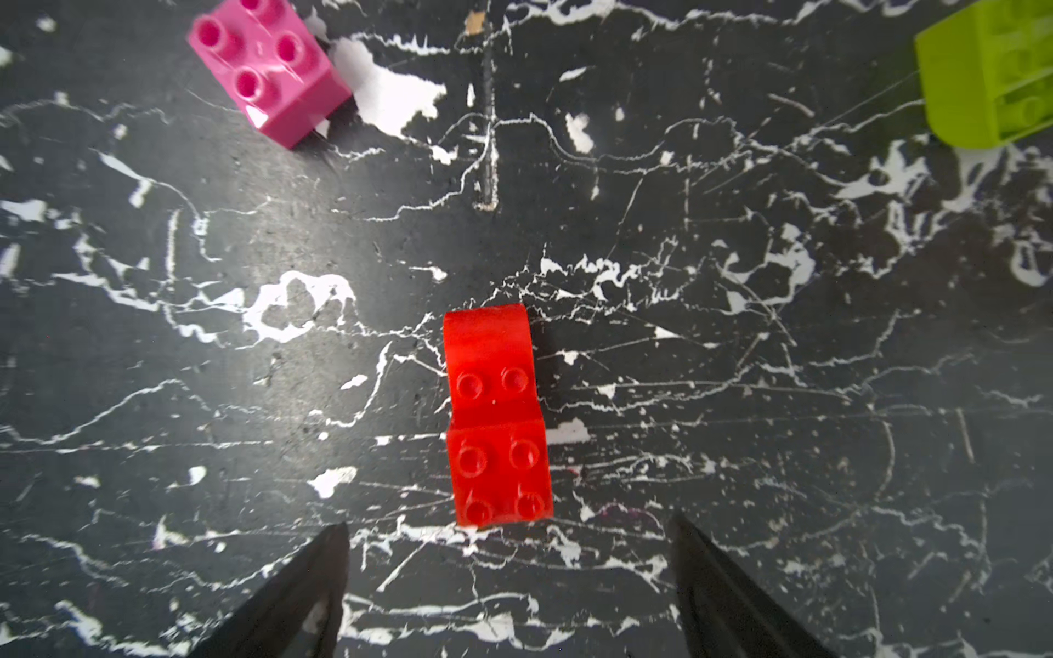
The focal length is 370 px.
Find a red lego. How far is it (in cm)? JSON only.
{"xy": [495, 437], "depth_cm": 12.0}
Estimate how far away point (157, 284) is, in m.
0.139
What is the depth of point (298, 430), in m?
0.151
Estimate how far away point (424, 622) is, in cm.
16.8
